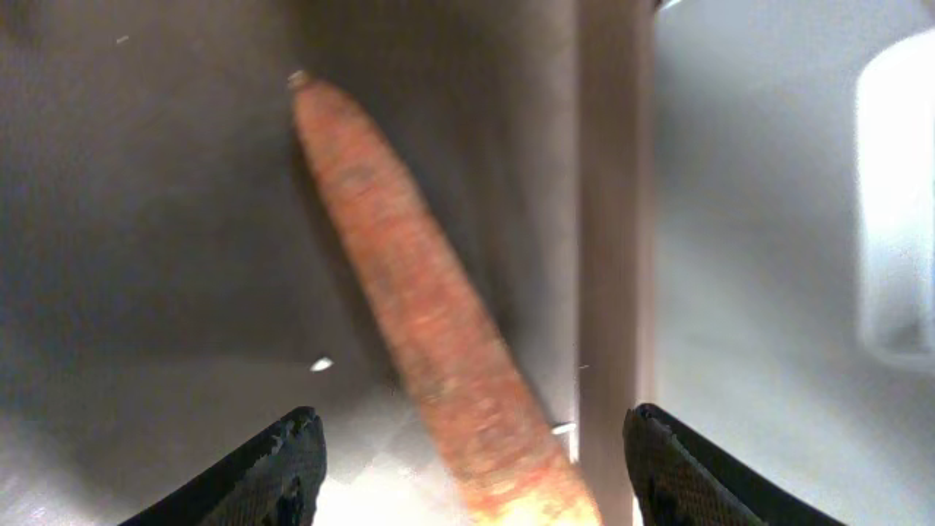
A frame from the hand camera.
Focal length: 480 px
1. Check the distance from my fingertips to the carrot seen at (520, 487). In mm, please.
19 mm
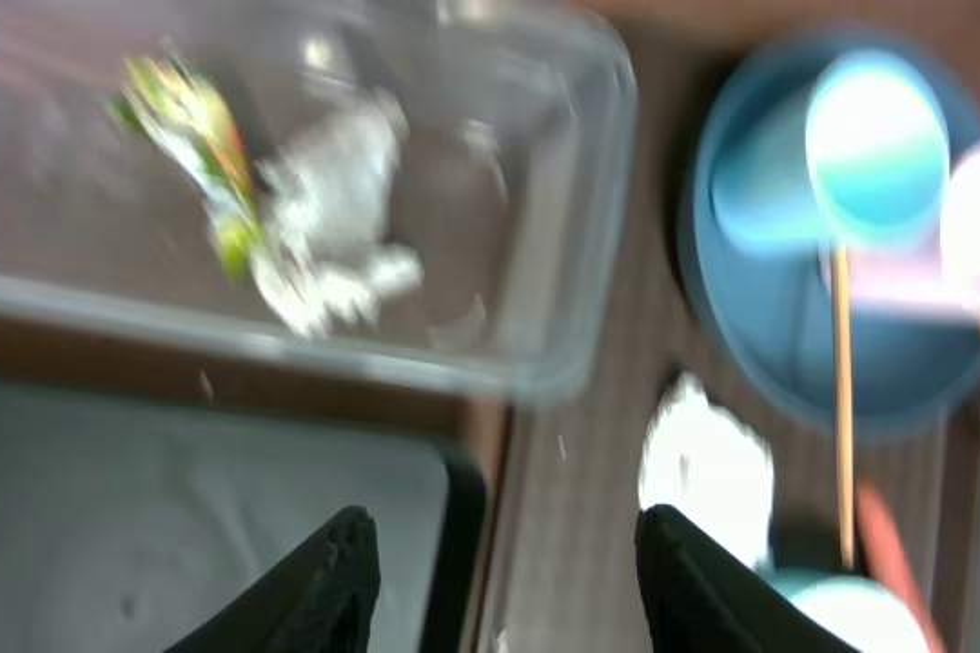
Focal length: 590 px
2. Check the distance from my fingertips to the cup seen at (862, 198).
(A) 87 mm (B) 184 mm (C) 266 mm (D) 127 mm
(C) 266 mm
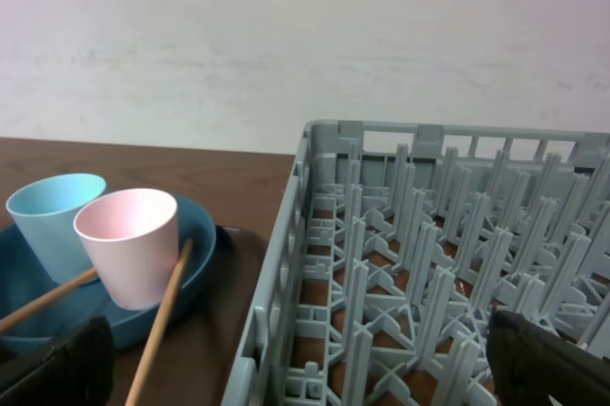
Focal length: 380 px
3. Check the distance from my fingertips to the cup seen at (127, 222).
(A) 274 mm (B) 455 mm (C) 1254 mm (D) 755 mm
(A) 274 mm
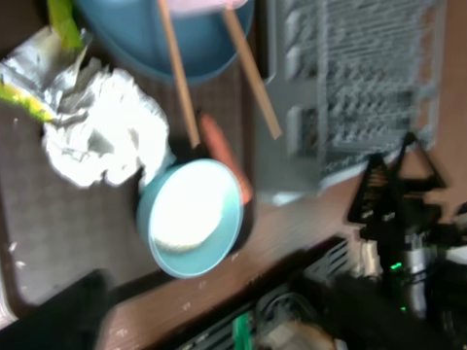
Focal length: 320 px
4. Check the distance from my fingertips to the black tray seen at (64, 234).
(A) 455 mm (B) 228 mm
(B) 228 mm
